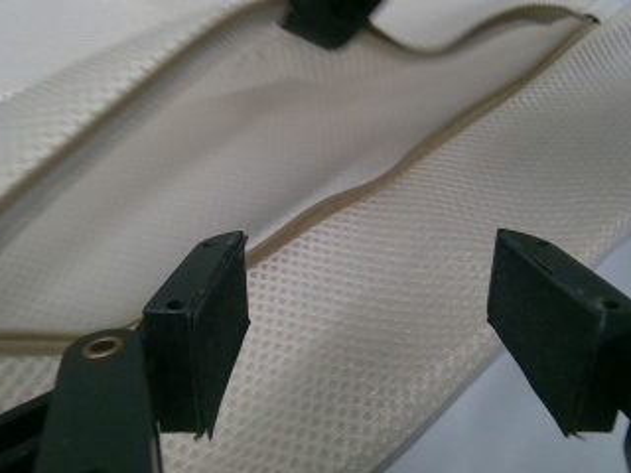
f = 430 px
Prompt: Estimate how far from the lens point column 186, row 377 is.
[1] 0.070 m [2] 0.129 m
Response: 1

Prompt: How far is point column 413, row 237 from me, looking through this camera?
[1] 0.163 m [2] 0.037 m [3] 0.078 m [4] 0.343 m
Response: 1

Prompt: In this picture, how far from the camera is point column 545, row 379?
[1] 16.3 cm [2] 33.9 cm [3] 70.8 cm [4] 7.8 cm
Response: 4

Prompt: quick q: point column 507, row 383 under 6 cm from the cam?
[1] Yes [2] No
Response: 2

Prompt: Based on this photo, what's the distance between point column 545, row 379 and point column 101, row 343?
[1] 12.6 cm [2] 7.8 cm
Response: 2

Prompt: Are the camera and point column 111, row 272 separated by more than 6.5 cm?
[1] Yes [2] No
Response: 1

